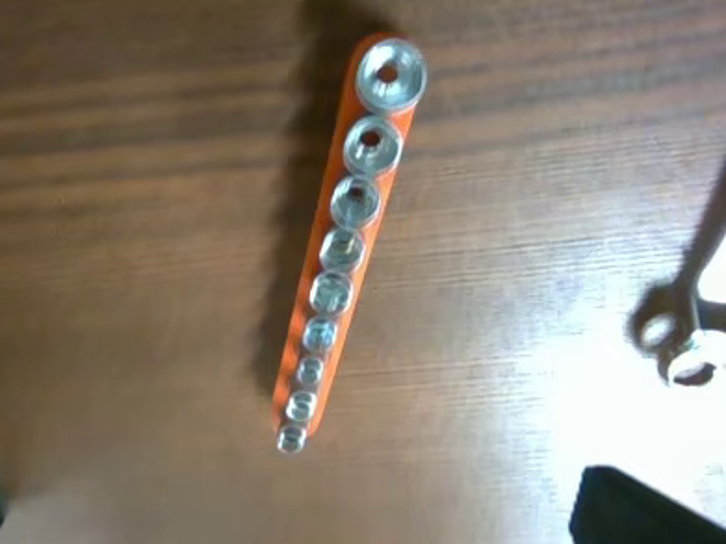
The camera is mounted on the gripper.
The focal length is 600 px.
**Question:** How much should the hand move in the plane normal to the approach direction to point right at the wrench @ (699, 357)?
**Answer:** 12.3 centimetres right, then 2.5 centimetres down.

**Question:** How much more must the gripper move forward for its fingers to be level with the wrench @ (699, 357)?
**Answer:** 8.0 centimetres.

